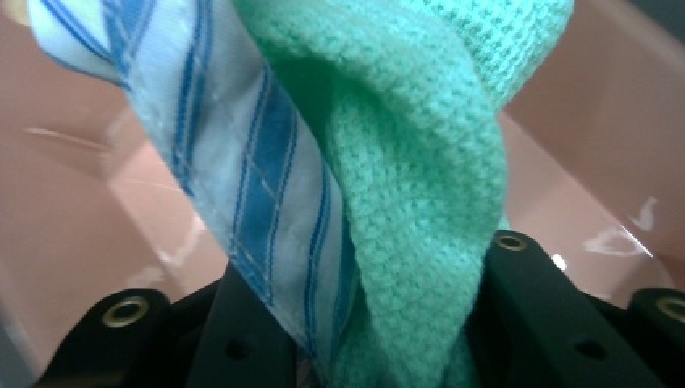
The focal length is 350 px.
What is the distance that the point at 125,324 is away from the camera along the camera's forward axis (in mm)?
58

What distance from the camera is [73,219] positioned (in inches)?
6.18

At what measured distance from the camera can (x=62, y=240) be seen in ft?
0.480

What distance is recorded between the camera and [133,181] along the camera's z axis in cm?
18.7

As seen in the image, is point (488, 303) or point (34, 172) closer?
point (488, 303)

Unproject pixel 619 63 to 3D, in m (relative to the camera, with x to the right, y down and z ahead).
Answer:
(0.084, -0.039, 0.105)

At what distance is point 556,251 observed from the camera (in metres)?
0.154

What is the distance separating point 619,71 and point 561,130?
0.039m

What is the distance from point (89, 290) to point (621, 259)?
225 mm

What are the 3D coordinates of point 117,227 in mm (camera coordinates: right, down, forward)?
(-113, 16, 175)

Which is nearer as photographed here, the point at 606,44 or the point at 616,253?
the point at 606,44

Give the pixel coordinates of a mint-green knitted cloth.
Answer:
[420, 162]

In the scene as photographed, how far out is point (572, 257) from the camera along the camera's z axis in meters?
0.153

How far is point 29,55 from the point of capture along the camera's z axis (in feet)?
0.459

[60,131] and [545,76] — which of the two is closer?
[545,76]

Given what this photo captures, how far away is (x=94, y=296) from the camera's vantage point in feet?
0.472

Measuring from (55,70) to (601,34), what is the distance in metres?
0.206
